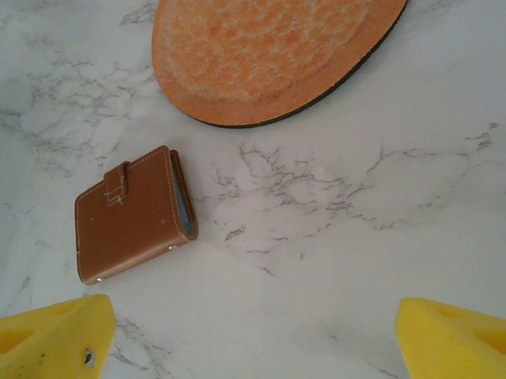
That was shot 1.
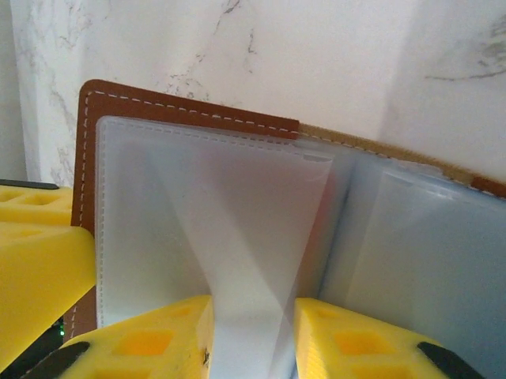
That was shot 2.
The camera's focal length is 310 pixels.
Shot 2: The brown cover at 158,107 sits 3 inches from the camera.
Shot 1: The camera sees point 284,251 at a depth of 7 inches.
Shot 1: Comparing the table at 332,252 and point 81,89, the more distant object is point 81,89.
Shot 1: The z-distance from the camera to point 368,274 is 7 inches.
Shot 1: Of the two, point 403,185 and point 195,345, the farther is point 195,345.
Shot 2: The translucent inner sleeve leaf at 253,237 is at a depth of 3 inches.
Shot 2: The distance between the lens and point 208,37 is 5 inches.
